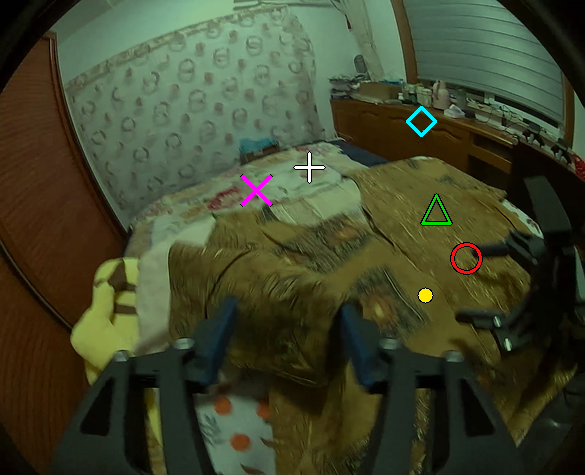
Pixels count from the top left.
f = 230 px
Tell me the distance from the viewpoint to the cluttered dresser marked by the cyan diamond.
The cluttered dresser marked by the cyan diamond is at a depth of 46.4 inches.
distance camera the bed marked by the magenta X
From the viewpoint of this photo, the bed marked by the magenta X is 43.6 inches away.
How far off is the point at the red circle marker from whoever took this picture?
The range from the camera to the point at the red circle marker is 9.4 inches.
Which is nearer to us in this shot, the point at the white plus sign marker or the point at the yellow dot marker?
In this photo, of the point at the white plus sign marker and the point at the yellow dot marker, the one closer to the camera is the point at the yellow dot marker.
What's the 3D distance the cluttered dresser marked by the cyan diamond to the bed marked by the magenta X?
The estimated distance from the bed marked by the magenta X to the cluttered dresser marked by the cyan diamond is 48.2 inches.
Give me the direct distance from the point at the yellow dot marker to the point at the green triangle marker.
The estimated distance from the point at the green triangle marker to the point at the yellow dot marker is 7.4 inches.
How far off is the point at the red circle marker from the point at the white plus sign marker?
Measured in 3D, the distance from the point at the white plus sign marker to the point at the red circle marker is 42.3 inches.
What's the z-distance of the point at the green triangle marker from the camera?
From the viewpoint of this photo, the point at the green triangle marker is 12.8 inches away.
